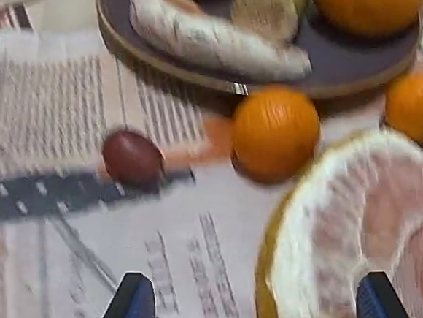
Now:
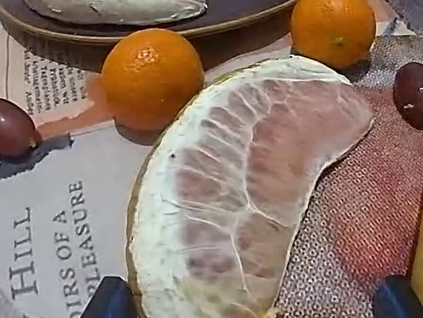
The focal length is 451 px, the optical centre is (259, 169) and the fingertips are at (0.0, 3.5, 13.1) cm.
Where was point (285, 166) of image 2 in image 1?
[386, 228]
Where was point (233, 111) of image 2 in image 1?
[351, 179]
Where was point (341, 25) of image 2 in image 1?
out of view
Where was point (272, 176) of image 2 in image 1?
[377, 235]
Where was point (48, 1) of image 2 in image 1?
[172, 42]
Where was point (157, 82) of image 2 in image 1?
[288, 139]
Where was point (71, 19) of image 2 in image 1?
[192, 61]
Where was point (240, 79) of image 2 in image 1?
[353, 149]
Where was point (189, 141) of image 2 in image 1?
[320, 200]
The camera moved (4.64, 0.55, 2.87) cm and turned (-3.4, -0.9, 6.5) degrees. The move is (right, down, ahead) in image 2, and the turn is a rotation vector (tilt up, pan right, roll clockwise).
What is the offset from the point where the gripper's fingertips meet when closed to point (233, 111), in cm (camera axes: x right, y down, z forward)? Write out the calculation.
Same point in image 1: (351, 179)
Lens distortion: small
With the camera's turn undone = (351, 179) rotated by (3.4, 0.9, -6.5) degrees = (358, 141)
Disparity in x = 358 − 233 = 125 px
Pixels from centre = 358 − 259 = 99 px
Depth = (focal length × move right − pixels from centre × move ahead) ÷ disparity = (451 × 4.64 − 99 × 2.87) ÷ 125 = (2092.64 − 284.13) ÷ 125 = 1808.51 ÷ 125 = 14.5 cm
Right of the camera = (x − centre x) × depth ÷ focal length = (233 − 259) × 14.5 ÷ 451 = -0.8 cm
Down from the camera = (y − centre y) × depth ÷ focal length = (111 − 169) × 14.5 ÷ 451 = -1.9 cm
Offset = (right, down, depth) − fingertips = (-0.8, -1.9, 14.5) − (0.0, 3.5, 13.1) = (-0.8, -5.4, 1.4) cm
Would closing now pinch that exact spot? no
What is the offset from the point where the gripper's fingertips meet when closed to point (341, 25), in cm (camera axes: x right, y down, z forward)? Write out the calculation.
Same point in image 1: out of view, so can't triangulate
Depth ≈ 16.0 cm
Right of the camera ≈ 3.1 cm
Down from the camera ≈ -5.3 cm
Offset = (right, down, depth) − fingertips = (3.1, -5.3, 16.0) − (0.0, 3.5, 13.1) = (3.1, -8.8, 2.9) cm
Would closing now pinch that exact spot? no
